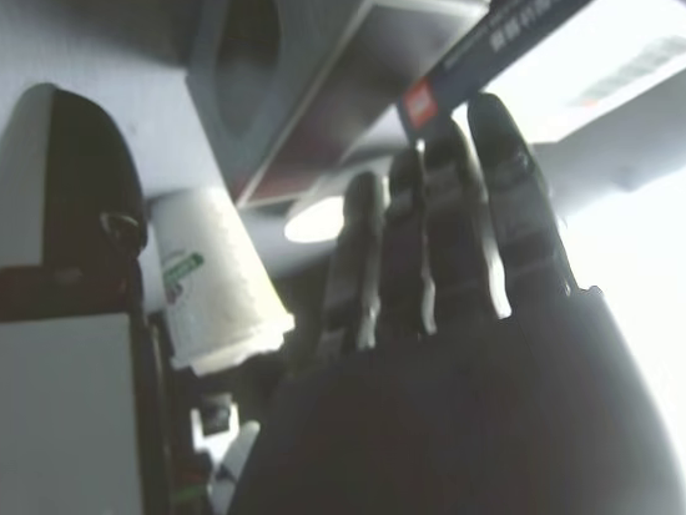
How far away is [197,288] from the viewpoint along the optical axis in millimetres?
287

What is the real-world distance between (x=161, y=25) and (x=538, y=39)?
6.41 inches

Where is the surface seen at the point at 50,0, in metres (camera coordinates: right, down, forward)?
(-0.086, -0.075, 0.130)

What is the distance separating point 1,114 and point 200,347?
158mm

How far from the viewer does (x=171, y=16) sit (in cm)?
15.2

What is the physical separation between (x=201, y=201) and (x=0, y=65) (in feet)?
0.54

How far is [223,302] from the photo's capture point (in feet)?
0.93

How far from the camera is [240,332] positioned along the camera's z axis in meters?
0.28

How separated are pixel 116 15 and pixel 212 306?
0.18 m

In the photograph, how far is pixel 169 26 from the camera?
0.514ft

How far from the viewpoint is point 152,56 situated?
0.552 feet

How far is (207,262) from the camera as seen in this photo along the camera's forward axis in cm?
29.3

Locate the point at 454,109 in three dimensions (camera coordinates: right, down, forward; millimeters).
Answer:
(63, -83, 229)

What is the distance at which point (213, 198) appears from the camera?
317 mm

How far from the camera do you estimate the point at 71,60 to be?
0.512 feet

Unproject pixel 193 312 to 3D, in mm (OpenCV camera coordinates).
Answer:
(-98, 37, 282)
